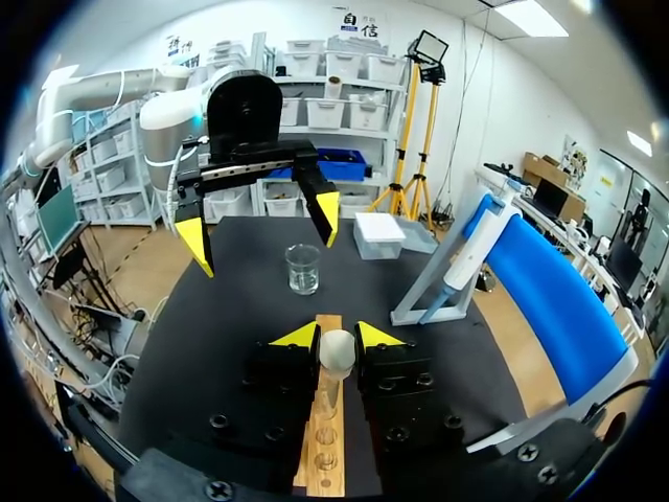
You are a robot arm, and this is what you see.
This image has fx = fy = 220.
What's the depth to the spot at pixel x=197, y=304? Estimated at 37.4 cm.
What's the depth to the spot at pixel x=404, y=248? Estimated at 59.4 cm.
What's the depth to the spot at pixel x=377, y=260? Estimated at 54.0 cm.
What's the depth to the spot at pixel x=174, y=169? Estimated at 23.2 cm.
